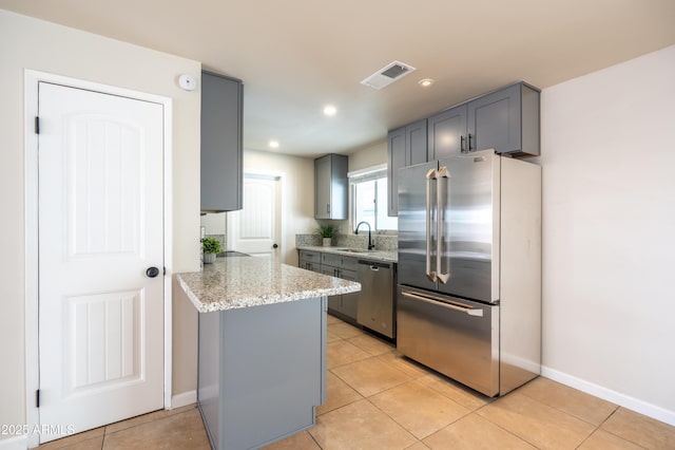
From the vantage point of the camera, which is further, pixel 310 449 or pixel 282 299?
pixel 310 449

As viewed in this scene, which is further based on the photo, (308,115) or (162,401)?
(308,115)

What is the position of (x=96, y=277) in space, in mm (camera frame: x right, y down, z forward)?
(-1519, 329, 1953)

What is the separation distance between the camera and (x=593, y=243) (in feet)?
7.86

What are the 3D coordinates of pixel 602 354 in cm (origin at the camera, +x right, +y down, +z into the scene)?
(200, 98, 234)

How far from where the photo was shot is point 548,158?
8.70 ft

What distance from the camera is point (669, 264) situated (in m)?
2.06

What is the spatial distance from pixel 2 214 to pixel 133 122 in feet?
2.86

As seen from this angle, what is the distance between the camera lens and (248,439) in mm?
1700

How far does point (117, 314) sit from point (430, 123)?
10.3 feet

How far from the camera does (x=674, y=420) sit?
2.00 meters

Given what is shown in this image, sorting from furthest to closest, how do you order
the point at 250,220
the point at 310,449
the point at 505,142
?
the point at 250,220 → the point at 505,142 → the point at 310,449

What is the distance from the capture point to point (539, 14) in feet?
5.66

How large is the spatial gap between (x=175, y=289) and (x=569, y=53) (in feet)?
10.5

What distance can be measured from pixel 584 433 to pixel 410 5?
272cm

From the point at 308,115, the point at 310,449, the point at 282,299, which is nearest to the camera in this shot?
the point at 282,299

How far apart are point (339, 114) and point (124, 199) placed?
216 centimetres

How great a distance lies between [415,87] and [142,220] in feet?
7.67

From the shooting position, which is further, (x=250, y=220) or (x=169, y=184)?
(x=250, y=220)

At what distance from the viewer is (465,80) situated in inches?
99.0

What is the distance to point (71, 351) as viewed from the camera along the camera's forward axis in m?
1.88

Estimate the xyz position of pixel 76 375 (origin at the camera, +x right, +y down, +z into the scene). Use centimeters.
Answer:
(-160, 92, 190)

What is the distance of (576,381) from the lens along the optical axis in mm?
2463
